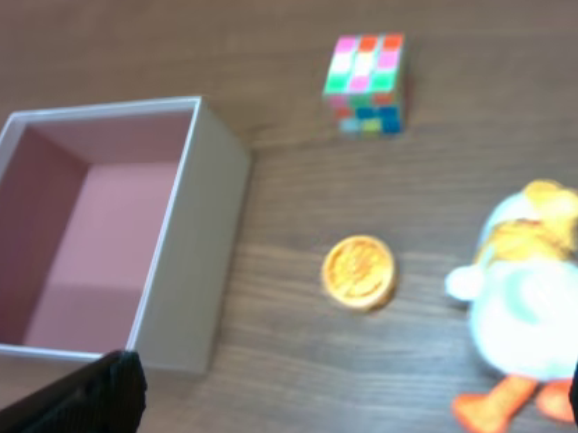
Q: To list the white duck toy ahead of the yellow disc when naming things across the image from one edge to the other, which edge, right or left, do you begin at?
A: Right.
Q: After a 90-degree counterclockwise rotation of the image, is the yellow disc positioned above or below the white duck toy?
A: Below.
Q: If the arm drove the camera straight at either of the white duck toy or the colour-tiled puzzle cube at (365, 75) at the same speed, which would leave less time to stop before impact?
A: The white duck toy.
Q: A list sorted from nearest to farthest from the camera puts the white duck toy before the colour-tiled puzzle cube at (365, 75). Is that order correct or wrong?
A: Correct.
